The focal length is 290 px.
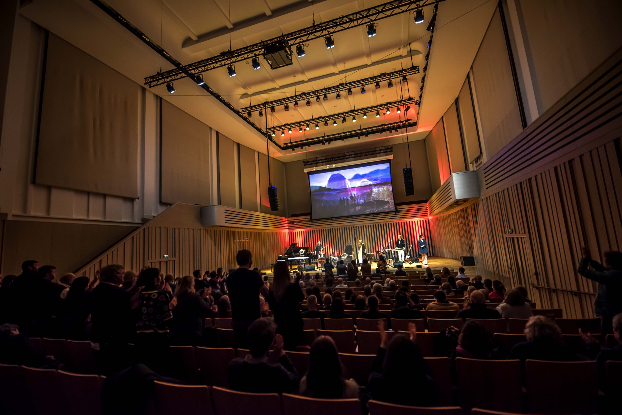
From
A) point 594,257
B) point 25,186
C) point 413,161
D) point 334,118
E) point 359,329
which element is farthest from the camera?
point 413,161

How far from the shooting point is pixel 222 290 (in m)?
6.30

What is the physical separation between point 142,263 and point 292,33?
789cm

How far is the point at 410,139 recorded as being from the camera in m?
16.6

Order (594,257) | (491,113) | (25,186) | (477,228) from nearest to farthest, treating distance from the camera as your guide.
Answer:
(594,257)
(25,186)
(491,113)
(477,228)

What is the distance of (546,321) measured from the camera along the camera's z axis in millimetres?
1983

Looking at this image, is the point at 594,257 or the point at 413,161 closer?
the point at 594,257

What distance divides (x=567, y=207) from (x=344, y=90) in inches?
352

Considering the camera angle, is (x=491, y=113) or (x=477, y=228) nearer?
(x=491, y=113)

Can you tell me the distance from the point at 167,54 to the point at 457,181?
376 inches

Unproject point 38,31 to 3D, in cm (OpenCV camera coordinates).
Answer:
(-643, -416, 674)

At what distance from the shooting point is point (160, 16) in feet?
24.6

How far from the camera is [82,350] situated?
257 centimetres

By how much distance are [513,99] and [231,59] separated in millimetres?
7516

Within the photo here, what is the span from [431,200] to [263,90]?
9839 mm

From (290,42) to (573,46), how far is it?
693 centimetres

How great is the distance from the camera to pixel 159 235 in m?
9.35

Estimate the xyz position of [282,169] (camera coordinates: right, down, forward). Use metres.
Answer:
(-1.90, -2.49, 18.84)

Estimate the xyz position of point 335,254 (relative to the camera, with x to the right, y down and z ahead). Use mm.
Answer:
(1460, 2776, 16875)

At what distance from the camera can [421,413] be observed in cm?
125

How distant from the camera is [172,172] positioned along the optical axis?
10.4 metres

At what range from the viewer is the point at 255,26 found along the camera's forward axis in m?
7.91
